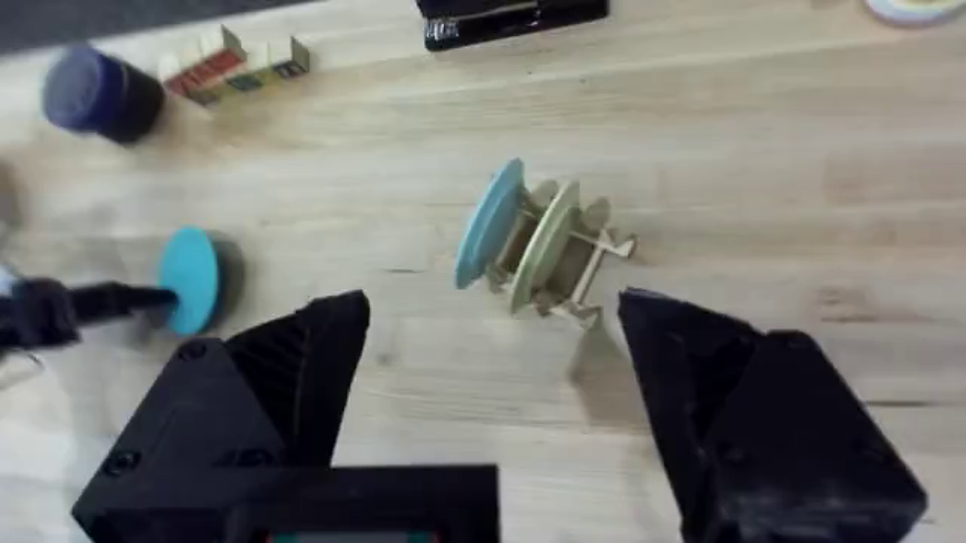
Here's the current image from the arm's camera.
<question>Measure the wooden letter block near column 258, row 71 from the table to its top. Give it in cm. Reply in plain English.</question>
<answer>As it sits, the wooden letter block near column 258, row 71 is 3.1 cm tall.</answer>
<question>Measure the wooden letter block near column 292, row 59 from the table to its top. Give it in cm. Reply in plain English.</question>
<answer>As it sits, the wooden letter block near column 292, row 59 is 3.1 cm tall.</answer>
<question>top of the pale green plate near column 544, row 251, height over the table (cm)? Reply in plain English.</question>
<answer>Measured up from the table, the highest point of the pale green plate near column 544, row 251 is at 12.1 cm.</answer>
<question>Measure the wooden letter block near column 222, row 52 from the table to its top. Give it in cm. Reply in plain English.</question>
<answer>The wooden letter block near column 222, row 52 stands 6.2 cm high.</answer>
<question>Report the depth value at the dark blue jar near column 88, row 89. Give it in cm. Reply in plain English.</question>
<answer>The depth at the dark blue jar near column 88, row 89 is 61.4 cm.</answer>
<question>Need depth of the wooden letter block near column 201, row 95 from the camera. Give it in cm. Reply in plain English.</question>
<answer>The distance from the camera to the wooden letter block near column 201, row 95 is 63.8 cm.</answer>
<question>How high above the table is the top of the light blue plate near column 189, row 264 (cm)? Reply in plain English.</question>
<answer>Measured up from the table, the highest point of the light blue plate near column 189, row 264 is at 2.1 cm.</answer>
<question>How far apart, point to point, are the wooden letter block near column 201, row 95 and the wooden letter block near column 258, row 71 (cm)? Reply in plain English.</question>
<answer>Measured in 3D, the distance from the wooden letter block near column 201, row 95 to the wooden letter block near column 258, row 71 is 8.7 cm.</answer>
